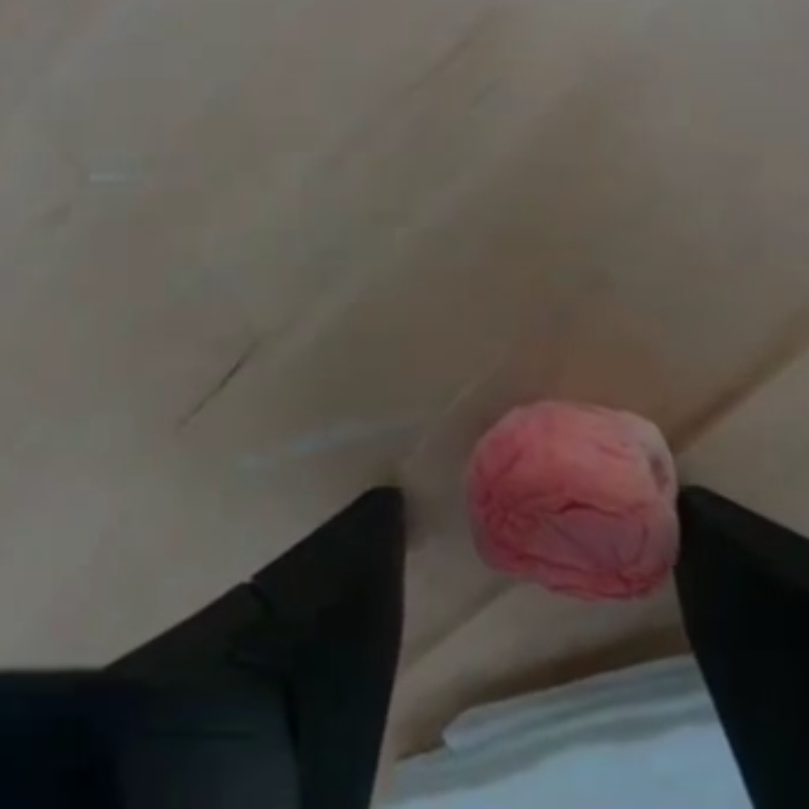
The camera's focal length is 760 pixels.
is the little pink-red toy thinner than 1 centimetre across no
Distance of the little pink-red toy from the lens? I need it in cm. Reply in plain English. The little pink-red toy has a depth from the camera of 8.6 centimetres.
